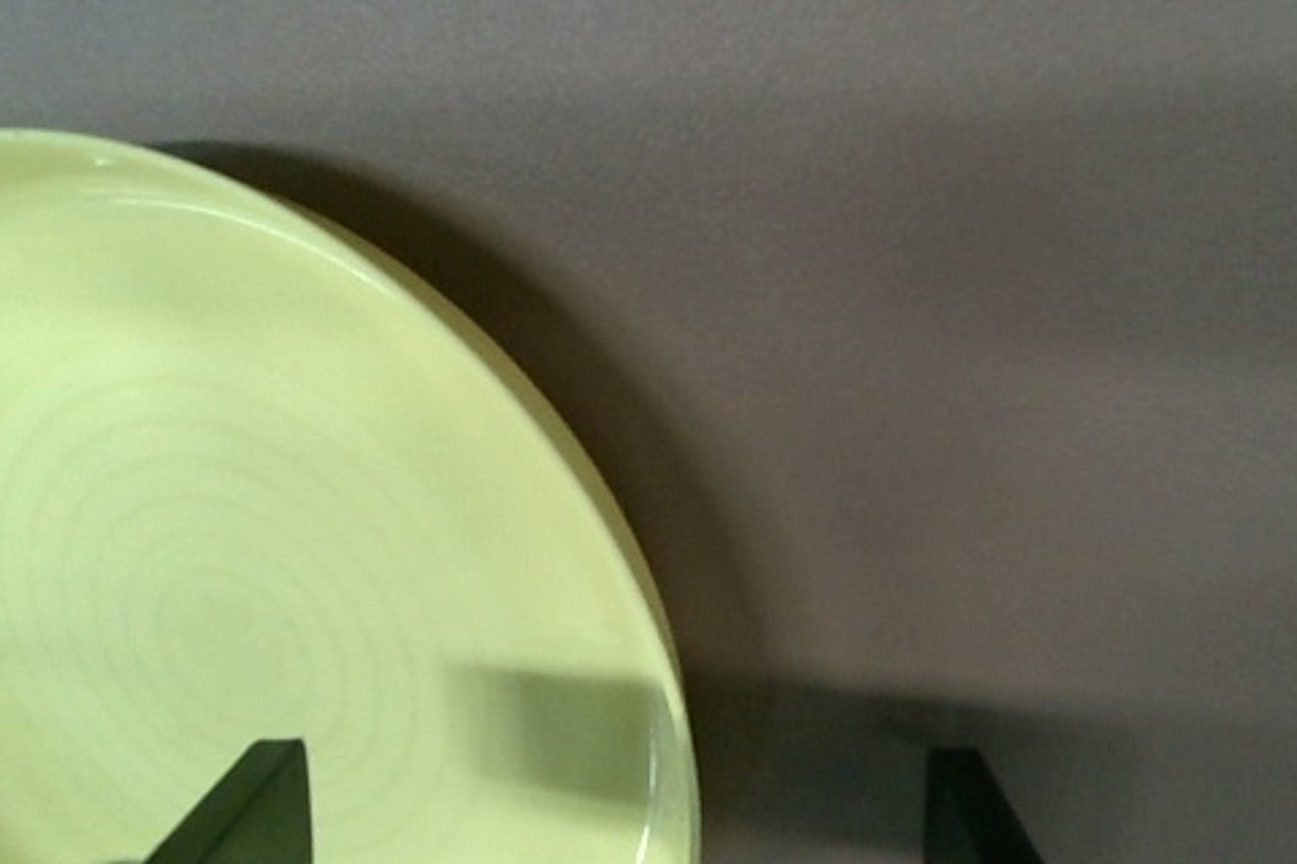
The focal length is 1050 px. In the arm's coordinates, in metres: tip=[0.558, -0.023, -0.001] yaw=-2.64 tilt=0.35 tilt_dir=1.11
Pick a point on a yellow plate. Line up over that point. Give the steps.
Yellow plate: pixel (174, 580)
Going straight down, the gripper lands at: (628, 773)
Gap right in the image ≈ -0.082 m
Gap up in the image ≈ 0.022 m
Image right, in the arm's axes = (cos(yaw), sin(yaw)) = (cos(-2.64), sin(-2.64)) = (-0.877, -0.481)
Image up, in the arm's axes = (-sin(yaw), cos(yaw)) = (0.481, -0.877)
Move = gap right · image right + gap up · image up = -0.082 · (-0.877, -0.481) + 0.022 · (0.481, -0.877) = (0.082, 0.020) m
New position = tip + move = (0.558, -0.023) + (0.082, 0.020) = (0.640, -0.003) m
Distance to move = √(0.082² + 0.020²) = 0.084 m
Lined up before moving (within 0.02 m)? 0.084 ≥ 0.02, so no
